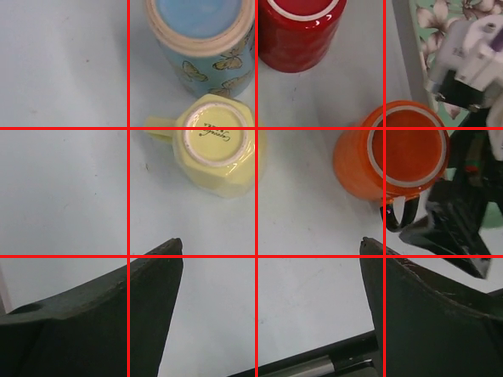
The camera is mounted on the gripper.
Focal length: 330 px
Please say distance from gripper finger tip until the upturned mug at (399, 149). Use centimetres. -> 18.5
